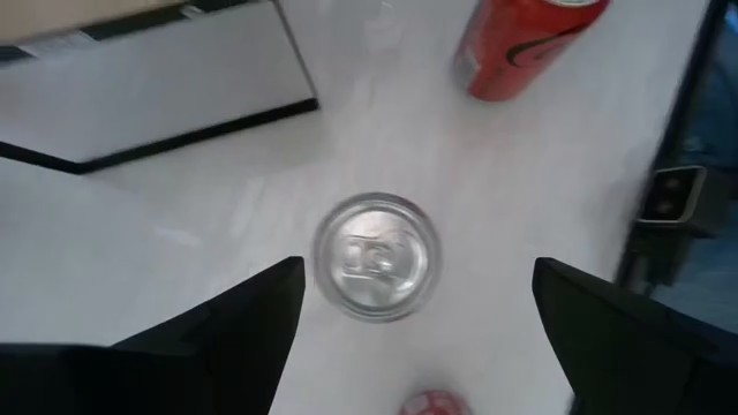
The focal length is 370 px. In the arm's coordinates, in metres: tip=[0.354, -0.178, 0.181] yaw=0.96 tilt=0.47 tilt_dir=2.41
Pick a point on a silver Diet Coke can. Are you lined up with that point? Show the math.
Silver Diet Coke can: pixel (377, 255)
Where the gripper would land: (386, 269)
Gap right in the image ≈ -0.004 m
Gap up in the image ≈ 0.006 m
Image right, in the arm's axes = (cos(yaw), sin(yaw)) = (cos(0.96), sin(0.96)) = (0.574, 0.819)
Image up, in the arm's axes = (-sin(yaw), cos(yaw)) = (-0.819, 0.574)
Move = gap right × image right + gap up × image up = -0.004 × (0.574, 0.819) + 0.006 × (-0.819, 0.574) = (-0.007, 0.000) m
Target = tip + move = (0.354, -0.178) + (-0.007, 0.000) = (0.347, -0.178) m
Length of the move = √((-0.007)² + 0.000²) = 0.007 m
Lined up (within 0.02 m)? 0.007 < 0.02, so yes
